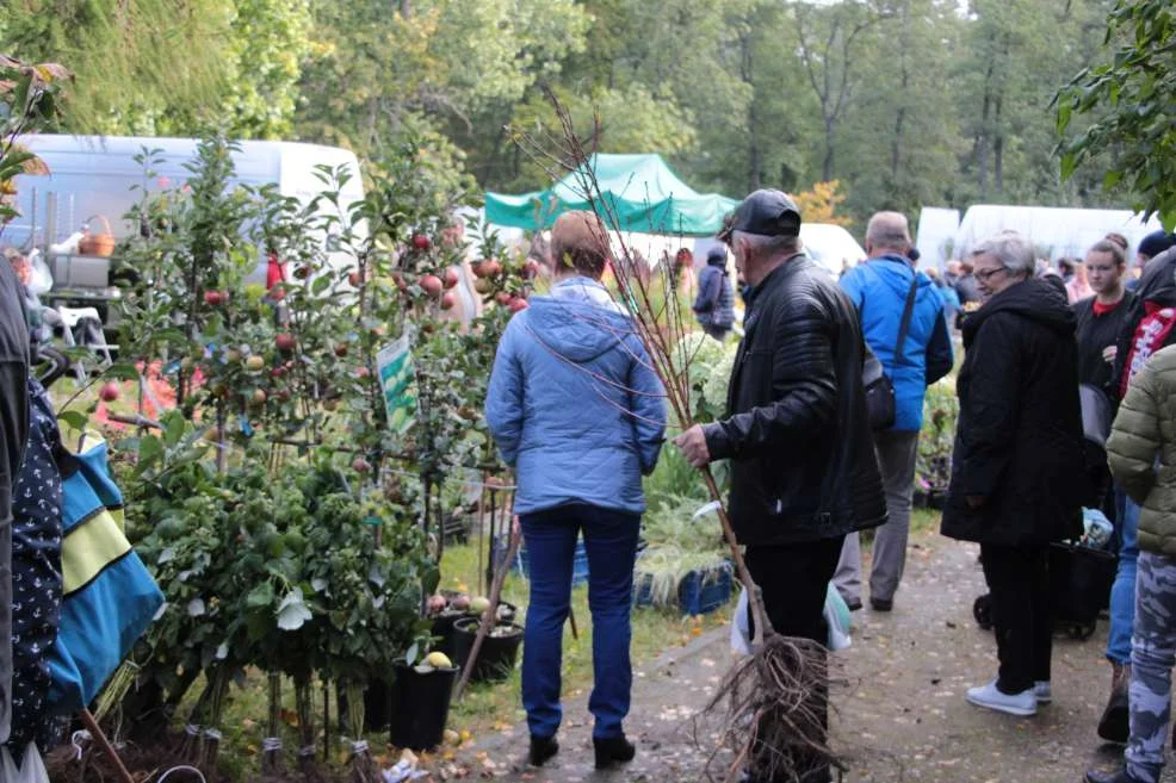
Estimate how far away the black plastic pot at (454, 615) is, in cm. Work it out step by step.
Endpoints: (436, 648), (502, 600)
Actual size ≈ 31.9 cm
Size in pixels = √((502 - 436)² + (648 - 600)²) = 82 px
Focal length ≈ 1390 px
Depth = focal length × actual size / size in pixels = 1390 × 31.9 / 82 = 540.7 cm
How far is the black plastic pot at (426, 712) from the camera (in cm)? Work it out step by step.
Endpoints: (432, 669), (418, 751)
Actual size ≈ 28.1 cm
Size in pixels = √((432 - 418)² + (751 - 669)²) = 83 px
Depth = focal length × actual size / size in pixels = 1390 × 28.1 / 83 = 470.6 cm
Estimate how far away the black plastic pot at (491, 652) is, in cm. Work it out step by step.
Endpoints: (454, 640), (522, 640)
Actual size ≈ 26.8 cm
Size in pixels = 522 - 454 = 68 px
Depth = focal length × actual size / size in pixels = 1390 × 26.8 / 68 = 547.8 cm
